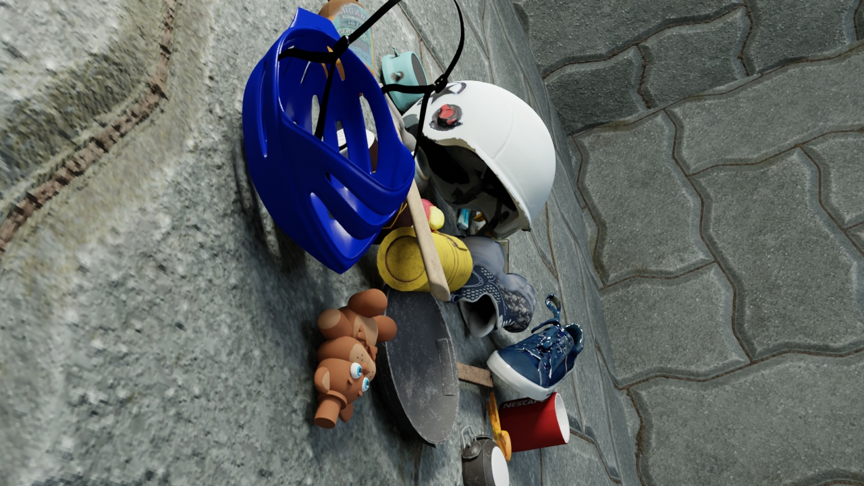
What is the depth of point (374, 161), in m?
0.66
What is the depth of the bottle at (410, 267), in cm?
73.4
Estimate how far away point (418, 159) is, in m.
0.83
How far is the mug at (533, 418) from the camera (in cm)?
105.4
